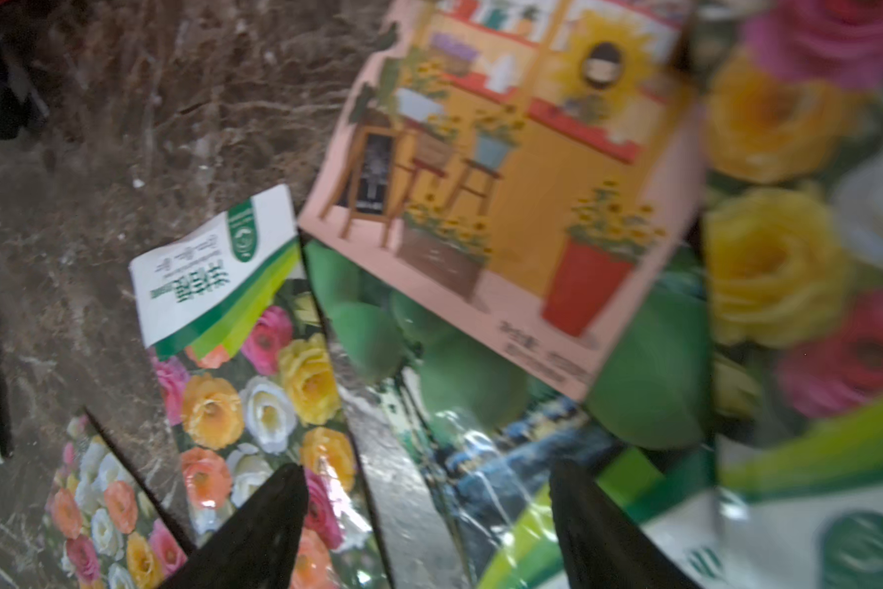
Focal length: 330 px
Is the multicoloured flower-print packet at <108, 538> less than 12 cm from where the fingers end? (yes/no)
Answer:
no
